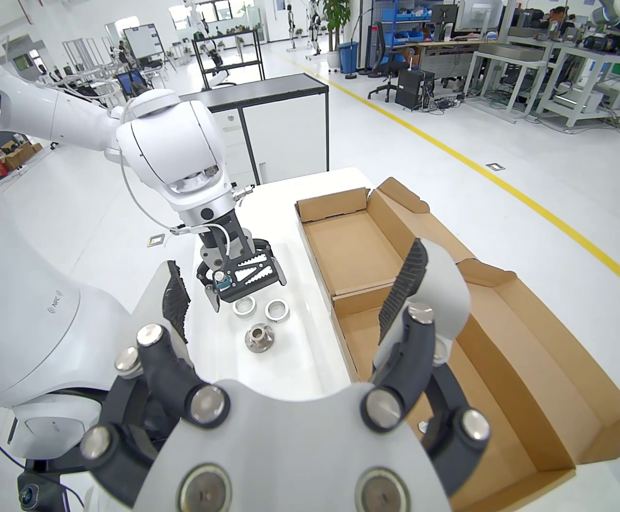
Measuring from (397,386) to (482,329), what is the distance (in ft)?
1.34

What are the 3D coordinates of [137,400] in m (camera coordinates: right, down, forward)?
(-0.047, 0.045, 0.066)

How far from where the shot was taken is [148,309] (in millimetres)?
85

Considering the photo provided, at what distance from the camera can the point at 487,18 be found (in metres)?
2.81

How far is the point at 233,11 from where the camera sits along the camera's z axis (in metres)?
4.63

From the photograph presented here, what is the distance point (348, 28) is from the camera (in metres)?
4.44

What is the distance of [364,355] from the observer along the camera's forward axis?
409 millimetres

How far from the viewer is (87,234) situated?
1.93 metres

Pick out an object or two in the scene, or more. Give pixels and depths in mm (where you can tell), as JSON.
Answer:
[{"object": "rings", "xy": [278, 311]}, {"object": "hub", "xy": [259, 338], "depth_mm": 429}]

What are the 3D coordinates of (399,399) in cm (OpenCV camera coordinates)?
(2.7, 4.1, 6.0)

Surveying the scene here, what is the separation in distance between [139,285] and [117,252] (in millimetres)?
464

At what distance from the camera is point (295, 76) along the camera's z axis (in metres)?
1.14

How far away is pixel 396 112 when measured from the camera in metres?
3.08

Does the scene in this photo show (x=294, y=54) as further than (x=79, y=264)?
Yes

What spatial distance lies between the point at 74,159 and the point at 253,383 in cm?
459.1

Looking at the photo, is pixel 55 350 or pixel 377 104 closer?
pixel 55 350

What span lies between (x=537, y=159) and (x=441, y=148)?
87.1 cm
